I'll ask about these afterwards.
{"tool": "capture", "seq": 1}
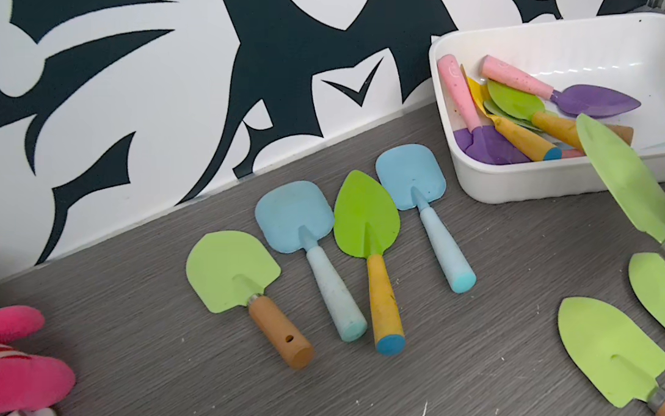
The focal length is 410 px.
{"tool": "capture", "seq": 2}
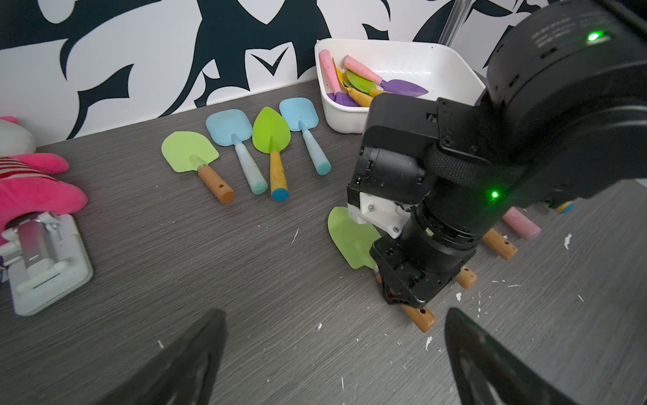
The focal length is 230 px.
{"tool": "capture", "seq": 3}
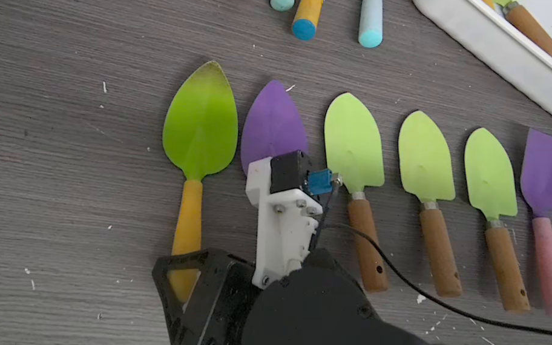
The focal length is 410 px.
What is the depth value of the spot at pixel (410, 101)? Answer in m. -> 0.500
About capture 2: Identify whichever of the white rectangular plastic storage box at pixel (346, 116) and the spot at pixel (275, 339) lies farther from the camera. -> white rectangular plastic storage box at pixel (346, 116)
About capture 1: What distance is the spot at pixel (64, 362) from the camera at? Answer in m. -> 0.407
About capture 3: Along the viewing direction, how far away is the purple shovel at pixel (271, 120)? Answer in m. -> 0.400
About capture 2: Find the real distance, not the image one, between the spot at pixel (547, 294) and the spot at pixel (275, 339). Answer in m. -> 0.382
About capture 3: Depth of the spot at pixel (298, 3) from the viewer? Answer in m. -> 0.462
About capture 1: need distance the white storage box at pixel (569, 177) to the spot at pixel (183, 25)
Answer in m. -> 0.402
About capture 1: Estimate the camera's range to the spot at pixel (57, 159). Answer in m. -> 0.484
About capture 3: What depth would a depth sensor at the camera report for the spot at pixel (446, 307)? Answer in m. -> 0.453
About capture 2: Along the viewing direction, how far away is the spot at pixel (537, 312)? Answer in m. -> 0.309
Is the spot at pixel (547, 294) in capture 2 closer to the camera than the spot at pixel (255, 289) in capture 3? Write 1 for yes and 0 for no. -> 0
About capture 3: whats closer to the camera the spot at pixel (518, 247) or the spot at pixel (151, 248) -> spot at pixel (151, 248)
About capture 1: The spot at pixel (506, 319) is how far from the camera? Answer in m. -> 0.350
